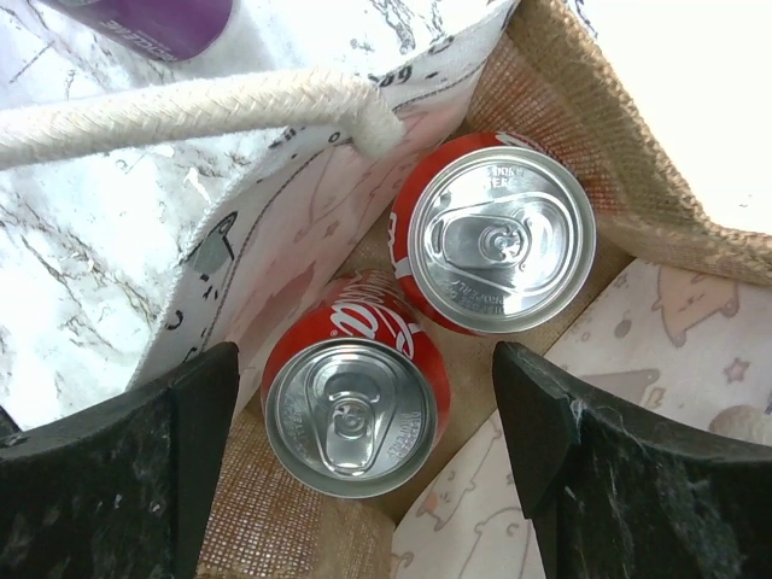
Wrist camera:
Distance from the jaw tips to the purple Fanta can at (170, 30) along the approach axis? ~130mm.
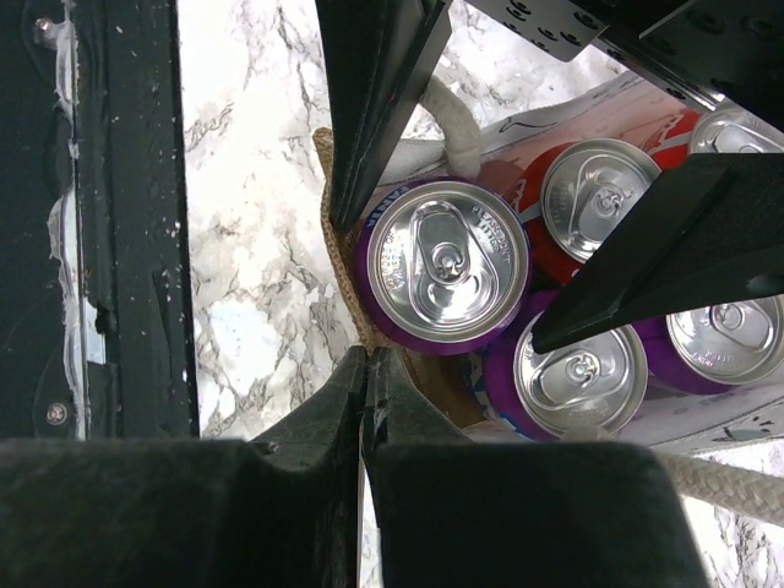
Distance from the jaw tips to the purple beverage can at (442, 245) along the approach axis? ~29mm.
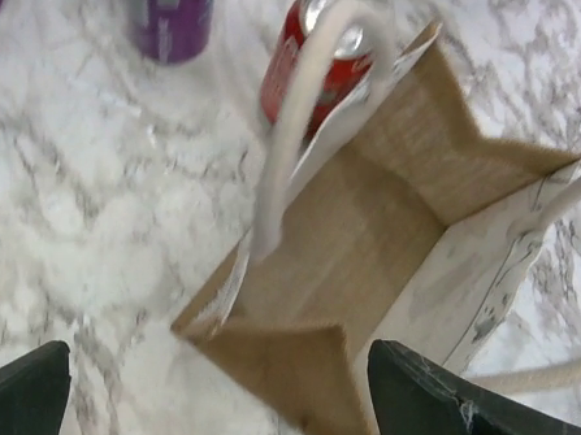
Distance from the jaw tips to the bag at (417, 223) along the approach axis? ~225mm.
